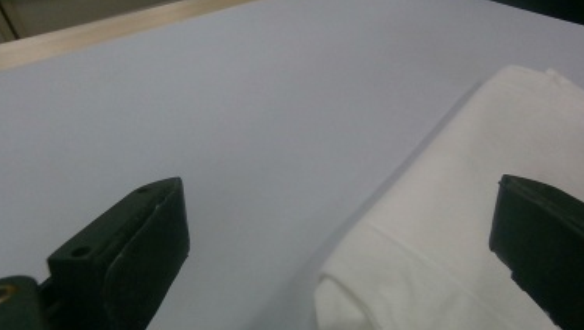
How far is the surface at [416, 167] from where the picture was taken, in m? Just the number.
0.205

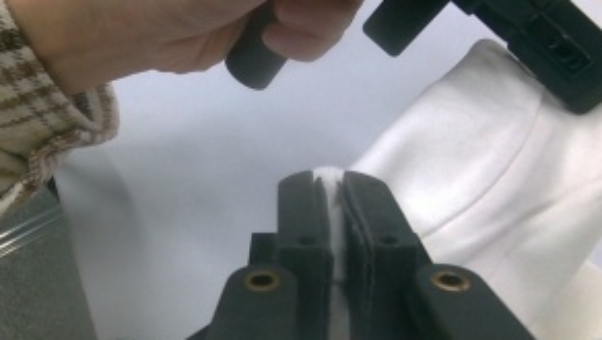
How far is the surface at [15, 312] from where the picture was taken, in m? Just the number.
1.046

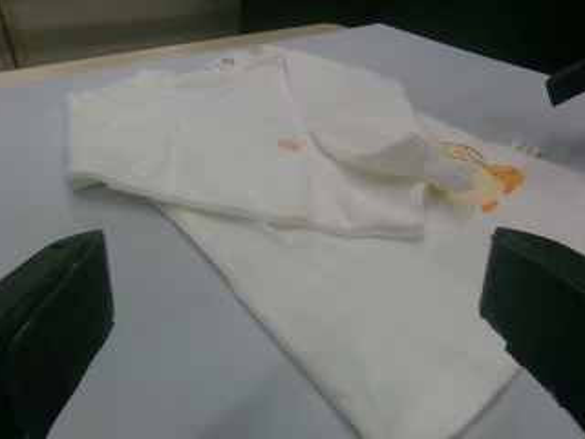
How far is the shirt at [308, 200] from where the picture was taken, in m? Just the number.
0.245

